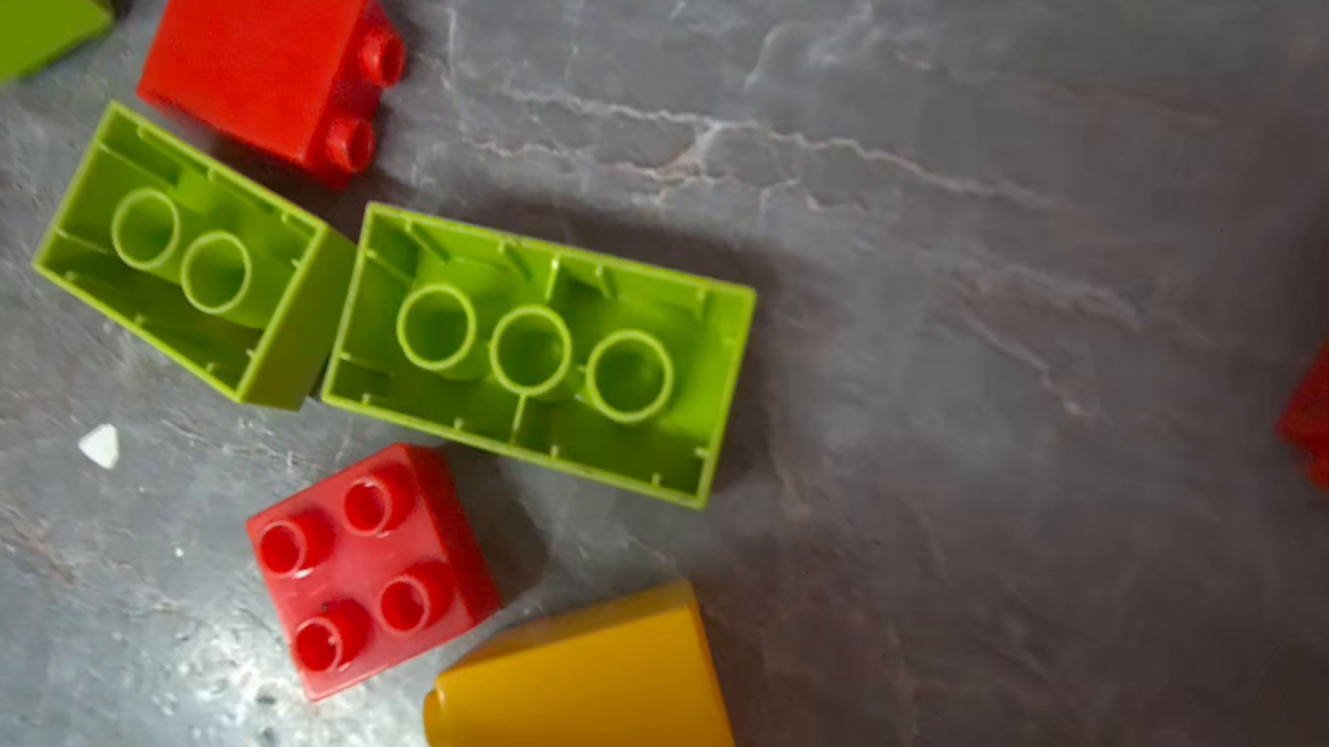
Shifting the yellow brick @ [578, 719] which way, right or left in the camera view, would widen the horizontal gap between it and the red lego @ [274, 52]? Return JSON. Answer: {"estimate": "right"}
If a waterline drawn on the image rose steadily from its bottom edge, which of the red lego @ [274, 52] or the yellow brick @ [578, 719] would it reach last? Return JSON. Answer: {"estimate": "the red lego"}
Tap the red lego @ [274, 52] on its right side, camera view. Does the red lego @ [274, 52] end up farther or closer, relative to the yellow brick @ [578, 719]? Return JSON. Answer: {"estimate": "farther"}
